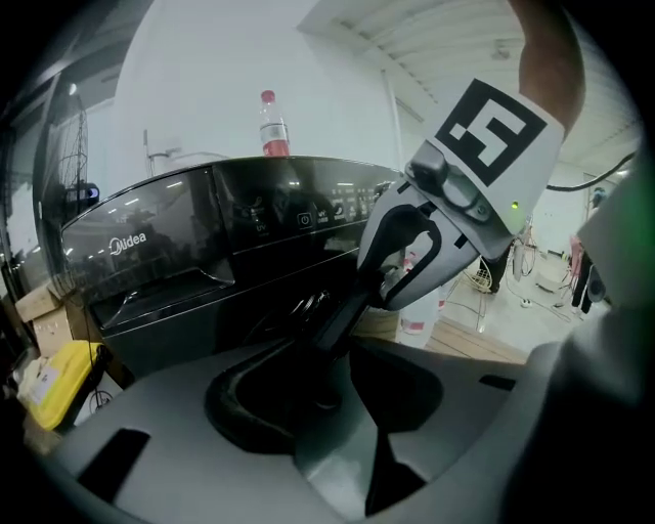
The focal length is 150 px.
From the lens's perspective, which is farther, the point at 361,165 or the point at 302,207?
the point at 361,165

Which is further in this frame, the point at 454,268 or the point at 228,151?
the point at 228,151

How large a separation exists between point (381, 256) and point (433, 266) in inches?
2.61

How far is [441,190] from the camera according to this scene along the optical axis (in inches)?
3.55

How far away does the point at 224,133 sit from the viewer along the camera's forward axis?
1.936ft

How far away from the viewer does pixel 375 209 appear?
0.153 metres

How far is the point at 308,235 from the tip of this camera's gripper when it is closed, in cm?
11.9

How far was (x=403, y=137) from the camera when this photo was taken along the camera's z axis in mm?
1589

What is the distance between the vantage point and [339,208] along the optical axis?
0.207 meters

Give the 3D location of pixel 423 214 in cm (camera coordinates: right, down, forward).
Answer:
(8.4, -4.1, 11.7)

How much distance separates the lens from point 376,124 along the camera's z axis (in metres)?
1.174

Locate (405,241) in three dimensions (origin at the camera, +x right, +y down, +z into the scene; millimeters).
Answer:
(96, -26, 173)

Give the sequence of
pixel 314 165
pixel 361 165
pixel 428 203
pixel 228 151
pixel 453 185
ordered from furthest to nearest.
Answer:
pixel 228 151 → pixel 361 165 → pixel 314 165 → pixel 428 203 → pixel 453 185

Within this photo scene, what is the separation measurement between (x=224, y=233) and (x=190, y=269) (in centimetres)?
4.9

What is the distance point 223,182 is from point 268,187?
4.6cm

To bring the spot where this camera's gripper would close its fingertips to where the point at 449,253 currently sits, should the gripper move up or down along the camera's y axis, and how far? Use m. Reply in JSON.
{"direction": "up", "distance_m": 0.060}

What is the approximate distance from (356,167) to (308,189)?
98mm

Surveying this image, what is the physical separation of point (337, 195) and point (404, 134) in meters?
2.388

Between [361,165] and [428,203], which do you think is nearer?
[428,203]

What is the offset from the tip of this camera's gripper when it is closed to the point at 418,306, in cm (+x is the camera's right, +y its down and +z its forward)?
(47.7, 18.0, 61.8)

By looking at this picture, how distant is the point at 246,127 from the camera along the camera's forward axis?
641mm

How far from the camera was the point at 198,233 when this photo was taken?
12.1 cm

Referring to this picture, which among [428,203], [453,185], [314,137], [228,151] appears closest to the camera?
[453,185]

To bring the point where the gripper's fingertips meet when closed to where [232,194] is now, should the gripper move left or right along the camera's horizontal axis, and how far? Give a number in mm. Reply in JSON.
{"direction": "left", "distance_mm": 98}

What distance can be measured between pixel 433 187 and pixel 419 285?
3.03 inches

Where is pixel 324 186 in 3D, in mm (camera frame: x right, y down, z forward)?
(-1, -98, 188)

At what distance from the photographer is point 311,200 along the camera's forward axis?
7.10 inches
